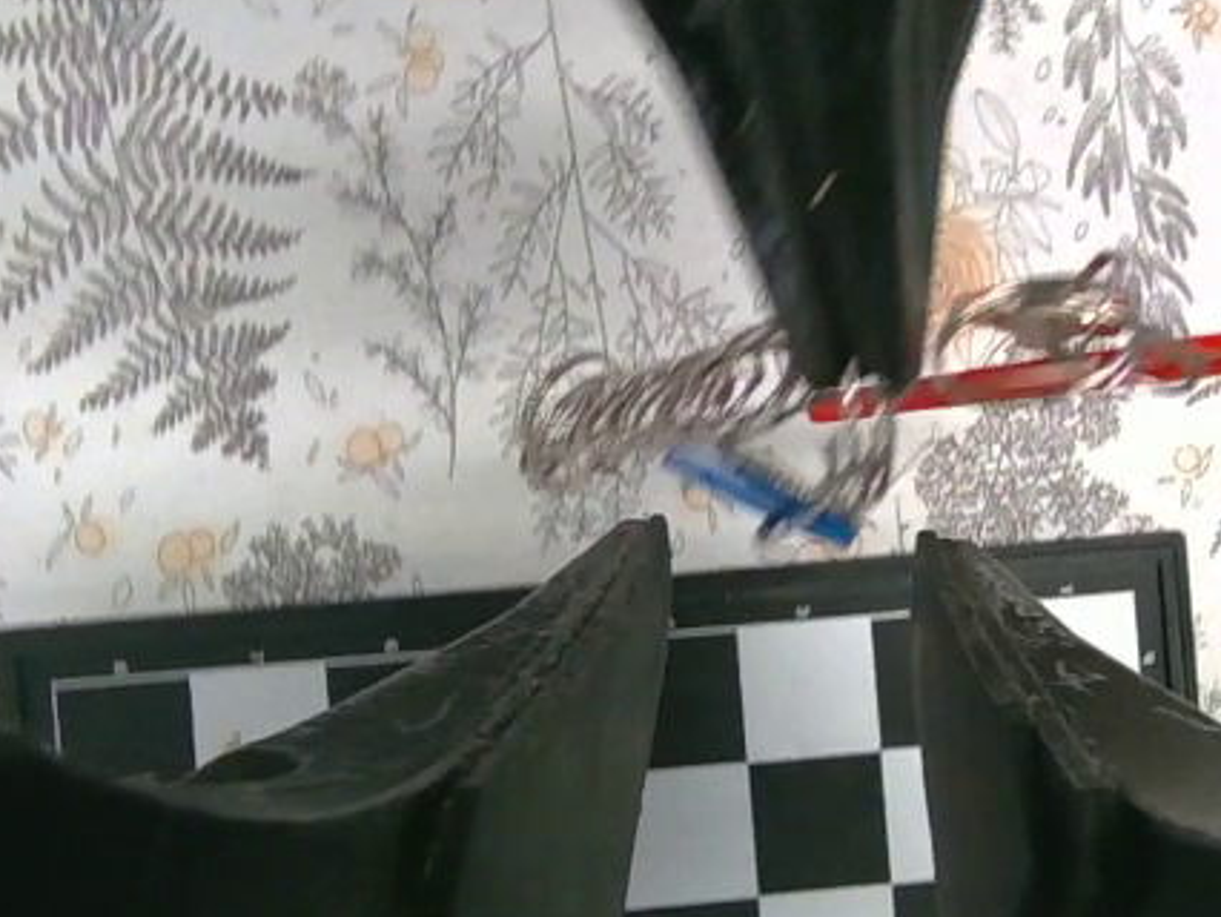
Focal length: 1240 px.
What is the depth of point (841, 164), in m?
0.10
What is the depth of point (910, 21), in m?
0.10
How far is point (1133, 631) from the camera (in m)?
0.33
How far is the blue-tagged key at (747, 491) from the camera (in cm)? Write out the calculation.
Real size ≈ 5.4 cm
Edge pixels: (674, 448), (840, 546)
Apparent size = √((840 - 674)² + (546 - 448)²) = 193 px
Depth = focal length × real size / apparent size = 1240 × 5.4 / 193 = 34.7 cm
